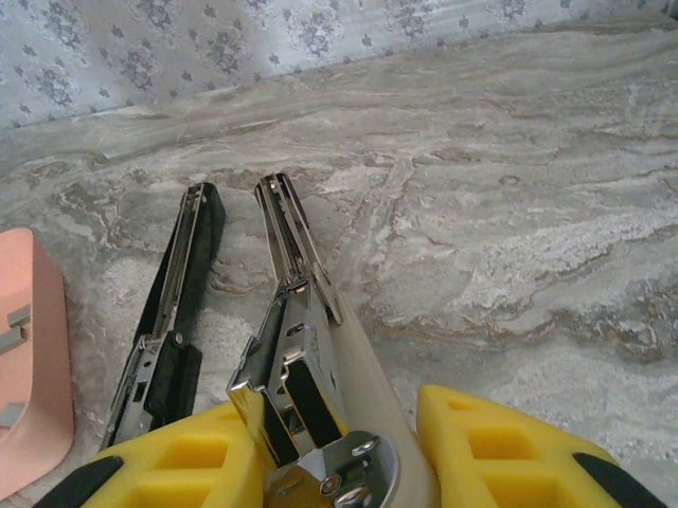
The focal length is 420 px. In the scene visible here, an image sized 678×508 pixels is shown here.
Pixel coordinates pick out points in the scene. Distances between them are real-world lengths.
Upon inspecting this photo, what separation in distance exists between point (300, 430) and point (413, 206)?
246mm

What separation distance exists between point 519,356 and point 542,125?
221 mm

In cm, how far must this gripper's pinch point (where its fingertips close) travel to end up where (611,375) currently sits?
16.4

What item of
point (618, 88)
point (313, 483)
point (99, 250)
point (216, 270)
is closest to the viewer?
point (313, 483)

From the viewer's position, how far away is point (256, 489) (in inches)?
2.70

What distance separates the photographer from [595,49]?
41.5cm

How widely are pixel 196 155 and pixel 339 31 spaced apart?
0.234 meters

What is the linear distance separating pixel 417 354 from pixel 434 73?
0.336m

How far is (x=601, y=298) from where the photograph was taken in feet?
0.729

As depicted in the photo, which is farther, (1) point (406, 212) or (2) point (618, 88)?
(2) point (618, 88)

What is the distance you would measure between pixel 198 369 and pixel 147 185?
0.223m

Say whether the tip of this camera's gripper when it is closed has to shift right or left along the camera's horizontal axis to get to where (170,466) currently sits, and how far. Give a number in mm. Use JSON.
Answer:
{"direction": "left", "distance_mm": 30}

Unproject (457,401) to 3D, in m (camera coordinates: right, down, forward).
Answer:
(0.023, 0.030, 0.083)

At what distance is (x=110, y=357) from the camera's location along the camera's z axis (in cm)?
25.5

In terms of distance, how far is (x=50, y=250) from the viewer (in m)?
0.344

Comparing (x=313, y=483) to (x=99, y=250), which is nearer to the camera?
(x=313, y=483)

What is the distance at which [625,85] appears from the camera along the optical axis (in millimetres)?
360

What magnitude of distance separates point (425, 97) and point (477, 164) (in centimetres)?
12.4

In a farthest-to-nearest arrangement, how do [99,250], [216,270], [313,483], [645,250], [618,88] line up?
1. [618,88]
2. [99,250]
3. [216,270]
4. [645,250]
5. [313,483]

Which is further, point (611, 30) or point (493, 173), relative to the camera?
point (611, 30)

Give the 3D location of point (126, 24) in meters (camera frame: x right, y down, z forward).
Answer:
(-0.251, -0.270, 0.481)

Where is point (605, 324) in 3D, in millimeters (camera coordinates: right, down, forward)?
(137, 36, 212)

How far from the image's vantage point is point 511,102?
14.77 inches

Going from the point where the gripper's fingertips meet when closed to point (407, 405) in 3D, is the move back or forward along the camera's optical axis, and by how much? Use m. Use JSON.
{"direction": "forward", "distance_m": 0.109}

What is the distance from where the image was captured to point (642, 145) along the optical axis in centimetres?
30.1

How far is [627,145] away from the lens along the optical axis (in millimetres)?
304

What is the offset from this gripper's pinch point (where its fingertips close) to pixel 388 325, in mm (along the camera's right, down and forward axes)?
(26, 5, 142)
